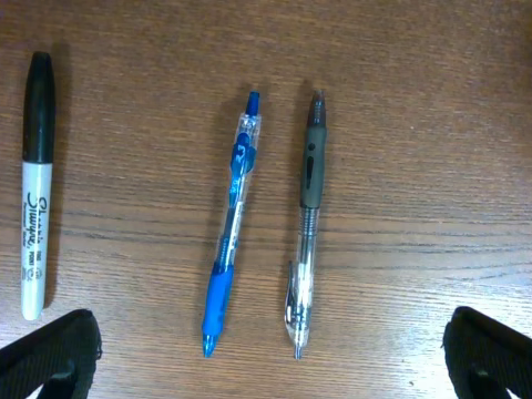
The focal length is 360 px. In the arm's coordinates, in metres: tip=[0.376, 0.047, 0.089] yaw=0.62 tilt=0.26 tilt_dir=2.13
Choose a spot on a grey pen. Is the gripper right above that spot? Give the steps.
Grey pen: pixel (302, 267)
Spot straight below the gripper: (272, 228)
Offset right in the picture ≈ 0.015 m
Offset up in the picture ≈ -0.020 m
Picture right, in the arm's axes = (cos(yaw), sin(yaw)) = (cos(0.62), sin(0.62)) = (0.814, 0.581)
Picture up, in the arm's axes = (-sin(yaw), cos(yaw)) = (-0.581, 0.814)
Move = offset right * picture right + offset up * picture up = 0.015 * (0.814, 0.581) + (-0.020) * (-0.581, 0.814) = (0.024, -0.008) m
Goal = tip + move = (0.376, 0.047) + (0.024, -0.008) = (0.400, 0.039) m
Distance to move = sqrt(0.024^2 + (-0.008)^2) = 0.025 m
Lined up (within 0.02 m)? 0.025 >= 0.02, so no
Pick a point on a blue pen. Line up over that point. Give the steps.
Blue pen: pixel (249, 118)
Spot straight below the gripper: (272, 228)
Offset right in the picture ≈ -0.011 m
Offset up in the picture ≈ 0.057 m
Picture right, in the arm's axes = (cos(yaw), sin(yaw)) = (cos(0.62), sin(0.62)) = (0.814, 0.581)
Picture up, in the arm's axes = (-sin(yaw), cos(yaw)) = (-0.581, 0.814)
Move = offset right * picture right + offset up * picture up = -0.011 * (0.814, 0.581) + 0.057 * (-0.581, 0.814) = (-0.042, 0.040) m
Goal = tip + move = (0.376, 0.047) + (-0.042, 0.040) = (0.334, 0.087) m
Distance to move = sqrt((-0.042)^2 + 0.040^2) = 0.058 m
Lined up before moving (within 0.02 m)? 0.058 >= 0.02, so no
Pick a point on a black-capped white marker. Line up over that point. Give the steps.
Black-capped white marker: pixel (38, 123)
Spot straight below the gripper: (272, 228)
Offset right in the picture ≈ -0.109 m
Offset up in the picture ≈ 0.054 m
Picture right, in the arm's axes = (cos(yaw), sin(yaw)) = (cos(0.62), sin(0.62)) = (0.814, 0.581)
Picture up, in the arm's axes = (-sin(yaw), cos(yaw)) = (-0.581, 0.814)
Move = offset right * picture right + offset up * picture up = -0.109 * (0.814, 0.581) + 0.054 * (-0.581, 0.814) = (-0.120, -0.019) m
Goal = tip + move = (0.376, 0.047) + (-0.120, -0.019) = (0.256, 0.028) m
Distance to move = sqrt((-0.120)^2 + (-0.019)^2) = 0.121 m
Lined up before moving (within 0.02 m)? 0.121 >= 0.02, so no
